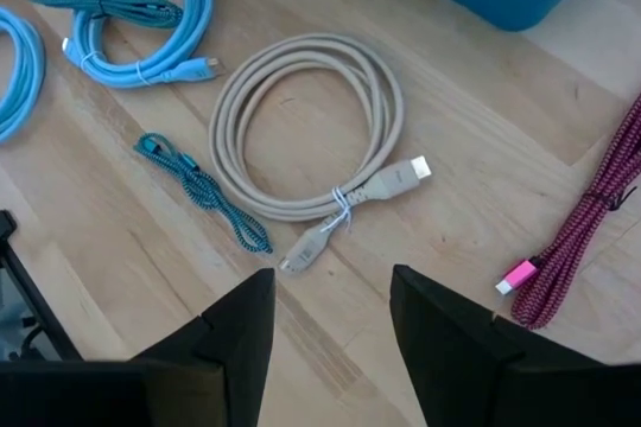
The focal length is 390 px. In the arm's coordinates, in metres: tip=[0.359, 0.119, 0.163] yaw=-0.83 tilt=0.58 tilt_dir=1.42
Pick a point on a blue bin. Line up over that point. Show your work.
Blue bin: at (520, 19)
Spot straight below the gripper: (403, 263)
Gap right in the picture ≈ 0.074 m
Gap up in the picture ≈ 0.151 m
Picture right, in the arm's axes = (cos(yaw), sin(yaw)) = (cos(-0.83), sin(-0.83)) = (0.675, -0.738)
Picture up, in the arm's axes = (-sin(yaw), cos(yaw)) = (0.738, 0.675)
Move = gap right · picture right + gap up · picture up = 0.074 · (0.675, -0.738) + 0.151 · (0.738, 0.675) = (0.161, 0.047) m
Goal = tip + move = (0.359, 0.119) + (0.161, 0.047) = (0.520, 0.166) m
Length of the move = √(0.161² + 0.047²) = 0.168 m
Lined up already (within 0.02 m)? 0.168 ≥ 0.02, so no
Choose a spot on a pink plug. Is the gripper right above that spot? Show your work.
Pink plug: at (525, 271)
Spot straight below the gripper: (403, 263)
Gap right in the picture ≈ 0.072 m
Gap up in the picture ≈ -0.003 m
Picture right, in the arm's axes = (cos(yaw), sin(yaw)) = (cos(-0.83), sin(-0.83)) = (0.675, -0.738)
Picture up, in the arm's axes = (-sin(yaw), cos(yaw)) = (0.738, 0.675)
Move = gap right · picture right + gap up · picture up = 0.072 · (0.675, -0.738) + (-0.003) · (0.738, 0.675) = (0.046, -0.055) m
Goal = tip + move = (0.359, 0.119) + (0.046, -0.055) = (0.405, 0.064) m
Length of the move = √(0.046² + (-0.055)²) = 0.072 m
Lined up (within 0.02 m)? 0.072 ≥ 0.02, so no
